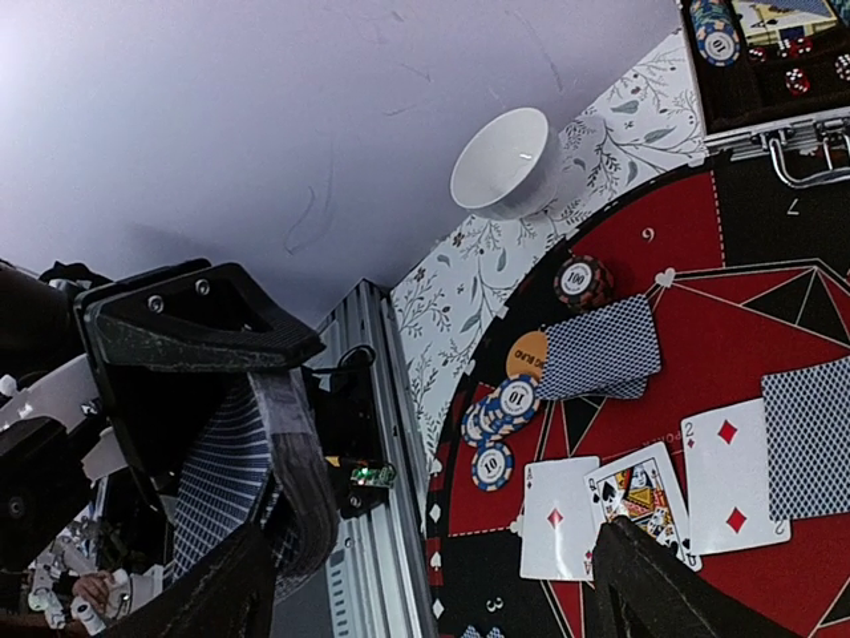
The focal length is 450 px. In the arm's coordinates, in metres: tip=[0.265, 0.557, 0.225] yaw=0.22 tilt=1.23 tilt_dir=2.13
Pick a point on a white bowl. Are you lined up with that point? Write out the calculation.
White bowl: pixel (488, 166)
Going straight down, the gripper lands at: (680, 556)
Gap right in the picture ≈ -0.060 m
Gap up in the picture ≈ 0.371 m
Picture right, in the arm's axes = (cos(yaw), sin(yaw)) = (cos(0.22), sin(0.22)) = (0.976, 0.218)
Picture up, in the arm's axes = (-sin(yaw), cos(yaw)) = (-0.218, 0.976)
Move = gap right × picture right + gap up × picture up = -0.060 × (0.976, 0.218) + 0.371 × (-0.218, 0.976) = (-0.139, 0.349) m
Goal = tip + move = (0.265, 0.557) + (-0.139, 0.349) = (0.126, 0.906) m
Distance to move = √((-0.139)² + 0.349²) = 0.376 m
Lined up (within 0.02 m)? 0.376 ≥ 0.02, so no
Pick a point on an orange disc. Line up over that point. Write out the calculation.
Orange disc: pixel (526, 358)
Going straight down, the gripper lands at: (680, 556)
Gap right in the picture ≈ -0.084 m
Gap up in the picture ≈ 0.175 m
Picture right, in the arm's axes = (cos(yaw), sin(yaw)) = (cos(0.22), sin(0.22)) = (0.976, 0.218)
Picture up, in the arm's axes = (-sin(yaw), cos(yaw)) = (-0.218, 0.976)
Move = gap right × picture right + gap up × picture up = -0.084 × (0.976, 0.218) + 0.175 × (-0.218, 0.976) = (-0.120, 0.152) m
Goal = tip + move = (0.265, 0.557) + (-0.120, 0.152) = (0.145, 0.709) m
Distance to move = √((-0.120)² + 0.152²) = 0.194 m
Lined up before moving (within 0.02 m)? 0.194 ≥ 0.02, so no
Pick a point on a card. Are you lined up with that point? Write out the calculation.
Card: pixel (724, 439)
Going straight down, the gripper lands at: (680, 556)
Gap right in the picture ≈ 0.043 m
Gap up in the picture ≈ 0.059 m
Picture right, in the arm's axes = (cos(yaw), sin(yaw)) = (cos(0.22), sin(0.22)) = (0.976, 0.218)
Picture up, in the arm's axes = (-sin(yaw), cos(yaw)) = (-0.218, 0.976)
Move = gap right × picture right + gap up × picture up = 0.043 × (0.976, 0.218) + 0.059 × (-0.218, 0.976) = (0.029, 0.067) m
Goal = tip + move = (0.265, 0.557) + (0.029, 0.067) = (0.294, 0.624) m
Distance to move = √(0.029² + 0.067²) = 0.073 m
Lined up (within 0.02 m)? 0.073 ≥ 0.02, so no
